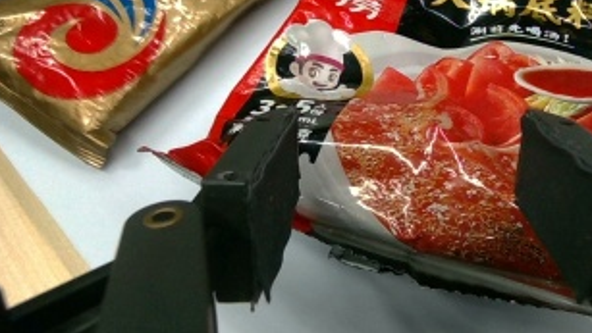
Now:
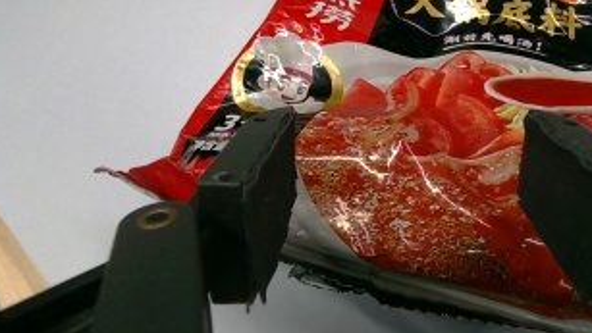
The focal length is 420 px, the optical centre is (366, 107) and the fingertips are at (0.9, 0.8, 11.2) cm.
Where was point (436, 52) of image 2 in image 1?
[464, 43]
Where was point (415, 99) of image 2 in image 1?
[445, 88]
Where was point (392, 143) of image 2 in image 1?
[427, 129]
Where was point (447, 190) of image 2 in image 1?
[484, 176]
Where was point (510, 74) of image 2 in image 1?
[538, 65]
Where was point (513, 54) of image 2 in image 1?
[542, 46]
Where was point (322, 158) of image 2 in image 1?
[359, 143]
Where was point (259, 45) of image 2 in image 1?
[290, 32]
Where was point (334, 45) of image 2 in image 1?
[363, 33]
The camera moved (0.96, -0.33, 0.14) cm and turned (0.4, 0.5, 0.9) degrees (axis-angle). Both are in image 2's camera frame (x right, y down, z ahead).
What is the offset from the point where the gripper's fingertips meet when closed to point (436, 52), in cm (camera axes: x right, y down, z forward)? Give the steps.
In image 1: (464, 43)
Lens distortion: small
With the camera's turn undone = (464, 43) rotated by (-0.4, -0.5, -0.9) degrees = (459, 45)
Shift in x = 459 − 436 = 23 px
Pixels from centre = 459 − 366 = 93 px
Depth = (focal length × move right − pixels from centre × move ahead) ÷ shift = (420 × 0.96 − 93 × 0.14) ÷ 23 = (403.2 − 13.02) ÷ 23 = 390.18 ÷ 23 = 17.0 cm
Right of the camera = (x − centre x) × depth ÷ focal length = (436 − 366) × 17.0 ÷ 420 = 2.8 cm
Down from the camera = (y − centre y) × depth ÷ focal length = (52 − 107) × 17.0 ÷ 420 = -2.2 cm
Offset = (right, down, depth) − fingertips = (2.8, -2.2, 17.0) − (0.9, 0.8, 11.2) = (1.9, -3.0, 5.8) cm
Is that point where the fingertips would close? no
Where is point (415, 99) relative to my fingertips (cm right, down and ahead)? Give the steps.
In image 1: (445, 88)
Lens distortion: small
With the camera's turn undone = (445, 88) rotated by (-0.4, -0.5, -0.9) degrees = (441, 90)
Shift in x = 441 − 415 = 26 px
Pixels from centre = 441 − 366 = 75 px
Depth = (focal length × move right − pixels from centre × move ahead) ÷ shift = (420 × 0.96 − 75 × 0.14) ÷ 26 = (403.2 − 10.5) ÷ 26 = 392.7 ÷ 26 = 15.1 cm
Right of the camera = (x − centre x) × depth ÷ focal length = (415 − 366) × 15.1 ÷ 420 = 1.8 cm
Down from the camera = (y − centre y) × depth ÷ focal length = (99 − 107) × 15.1 ÷ 420 = -0.3 cm
Offset = (right, down, depth) − fingertips = (1.8, -0.3, 15.1) − (0.9, 0.8, 11.2) = (0.9, -1.1, 3.9) cm
Is that point where the fingertips would close? no
